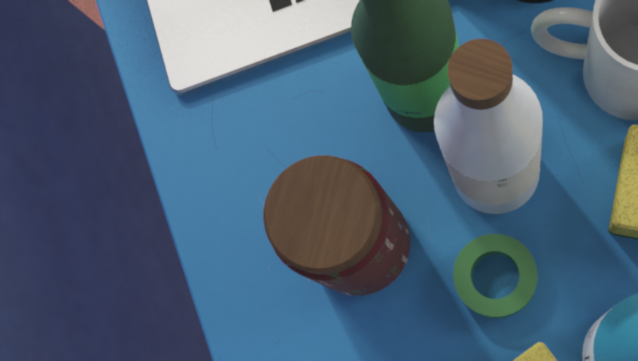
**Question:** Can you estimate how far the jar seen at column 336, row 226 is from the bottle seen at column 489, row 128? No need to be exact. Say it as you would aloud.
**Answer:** Eleven centimetres.

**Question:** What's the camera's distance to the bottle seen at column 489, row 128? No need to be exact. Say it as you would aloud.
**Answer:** Forty-nine centimetres.

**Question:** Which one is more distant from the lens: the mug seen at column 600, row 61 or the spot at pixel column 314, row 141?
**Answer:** The spot at pixel column 314, row 141.

